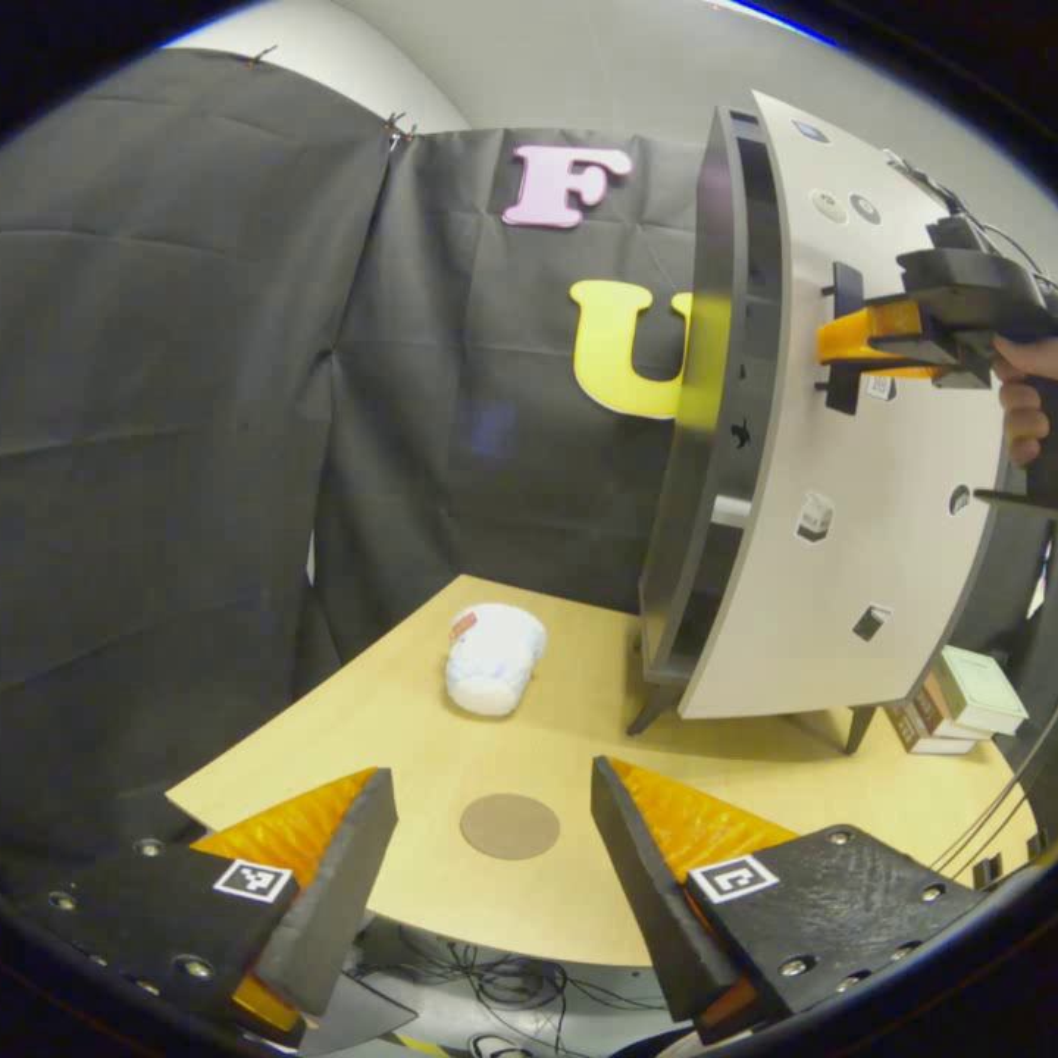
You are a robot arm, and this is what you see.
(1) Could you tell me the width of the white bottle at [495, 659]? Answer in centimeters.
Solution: 11.9
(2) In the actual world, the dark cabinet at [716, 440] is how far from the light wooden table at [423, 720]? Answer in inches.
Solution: 20.0
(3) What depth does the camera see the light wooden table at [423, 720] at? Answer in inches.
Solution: 21.9
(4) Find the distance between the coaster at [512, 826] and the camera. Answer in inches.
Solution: 15.5
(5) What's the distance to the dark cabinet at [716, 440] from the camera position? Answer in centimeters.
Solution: 42.3
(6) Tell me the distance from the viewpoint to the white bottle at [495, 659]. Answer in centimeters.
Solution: 59.0
